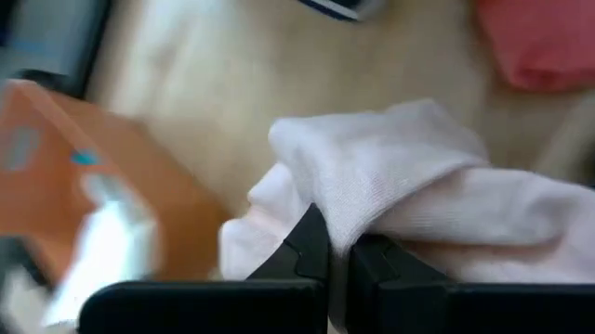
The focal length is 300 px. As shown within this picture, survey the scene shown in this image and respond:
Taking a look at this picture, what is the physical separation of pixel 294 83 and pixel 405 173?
14.8 centimetres

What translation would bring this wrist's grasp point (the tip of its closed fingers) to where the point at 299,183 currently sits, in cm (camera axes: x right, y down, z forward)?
(-1.0, -1.4, 0.4)

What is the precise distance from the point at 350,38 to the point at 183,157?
0.163m

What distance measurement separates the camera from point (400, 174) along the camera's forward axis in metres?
0.083

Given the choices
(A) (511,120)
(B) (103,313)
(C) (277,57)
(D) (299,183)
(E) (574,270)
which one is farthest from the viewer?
(C) (277,57)

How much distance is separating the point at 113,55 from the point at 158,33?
0.201ft

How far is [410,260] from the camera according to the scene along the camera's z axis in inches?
2.57

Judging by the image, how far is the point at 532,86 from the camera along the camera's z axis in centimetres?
14.3

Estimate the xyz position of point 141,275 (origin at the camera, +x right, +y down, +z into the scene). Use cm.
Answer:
(-9.3, 6.2, 17.6)

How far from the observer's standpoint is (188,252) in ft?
0.695

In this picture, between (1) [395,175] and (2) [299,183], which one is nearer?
(1) [395,175]

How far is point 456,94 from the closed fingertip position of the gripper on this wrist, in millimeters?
120

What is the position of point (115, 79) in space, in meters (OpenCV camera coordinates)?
(-0.179, -0.088, 0.291)

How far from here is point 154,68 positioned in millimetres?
269

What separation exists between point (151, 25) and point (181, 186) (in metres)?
0.156

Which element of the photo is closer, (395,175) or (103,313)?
(103,313)

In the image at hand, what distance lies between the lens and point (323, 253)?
69 millimetres

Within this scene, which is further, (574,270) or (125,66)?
(125,66)

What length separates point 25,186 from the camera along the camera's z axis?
28.1cm

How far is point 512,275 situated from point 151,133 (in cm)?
27.8

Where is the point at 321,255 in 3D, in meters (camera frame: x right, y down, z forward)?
(0.005, 0.019, 0.067)

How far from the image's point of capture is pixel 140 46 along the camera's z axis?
277 millimetres

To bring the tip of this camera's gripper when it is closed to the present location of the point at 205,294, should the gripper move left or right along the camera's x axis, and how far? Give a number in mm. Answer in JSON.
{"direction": "left", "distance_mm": 21}

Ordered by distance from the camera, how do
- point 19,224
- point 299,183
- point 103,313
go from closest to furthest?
point 103,313, point 299,183, point 19,224

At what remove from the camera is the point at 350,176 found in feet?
0.285

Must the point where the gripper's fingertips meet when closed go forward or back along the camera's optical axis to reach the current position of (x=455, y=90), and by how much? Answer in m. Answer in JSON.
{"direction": "forward", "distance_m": 0.063}

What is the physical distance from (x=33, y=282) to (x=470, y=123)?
1.512 ft
